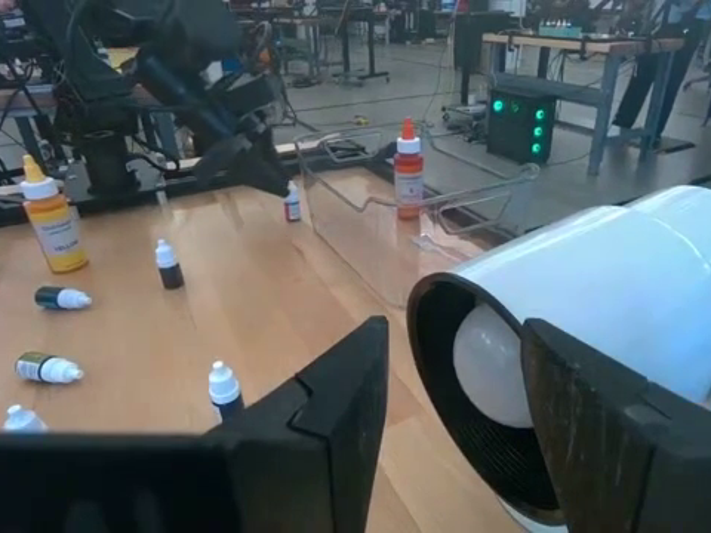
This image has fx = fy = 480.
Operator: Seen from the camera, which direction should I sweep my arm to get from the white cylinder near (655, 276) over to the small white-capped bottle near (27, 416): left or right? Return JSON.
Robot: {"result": "left"}
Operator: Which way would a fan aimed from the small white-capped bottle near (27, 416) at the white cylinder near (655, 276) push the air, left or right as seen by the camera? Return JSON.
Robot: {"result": "right"}
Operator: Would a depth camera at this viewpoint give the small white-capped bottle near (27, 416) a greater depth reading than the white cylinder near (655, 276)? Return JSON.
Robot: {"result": "yes"}
